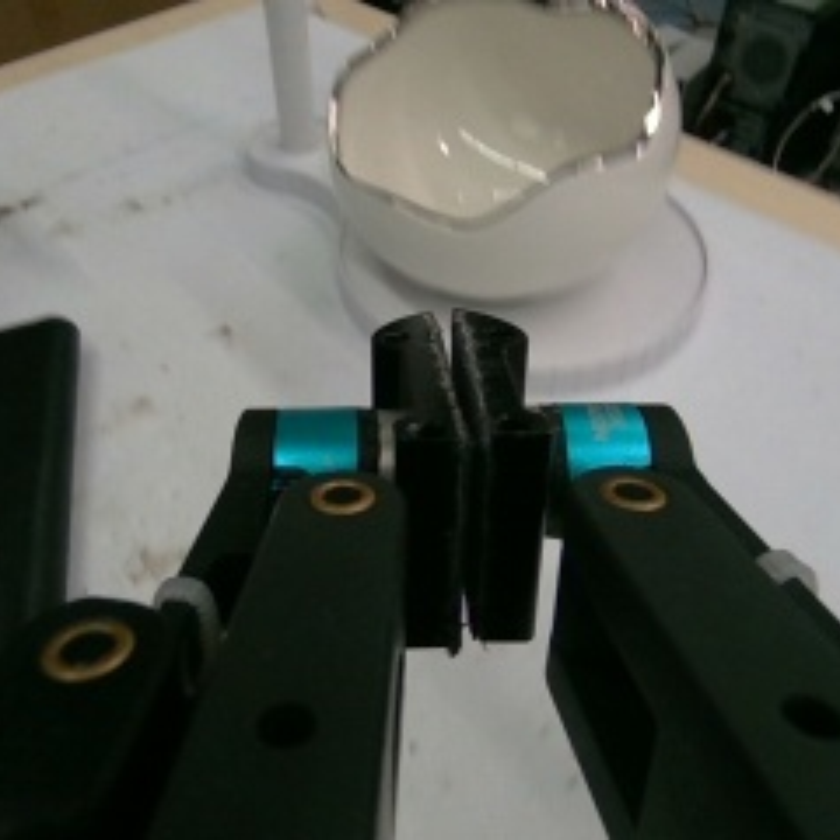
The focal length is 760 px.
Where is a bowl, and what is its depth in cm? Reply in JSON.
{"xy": [509, 103], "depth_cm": 33.9}
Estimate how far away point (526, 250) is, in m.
0.268
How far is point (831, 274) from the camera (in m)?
0.345
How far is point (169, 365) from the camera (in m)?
0.320
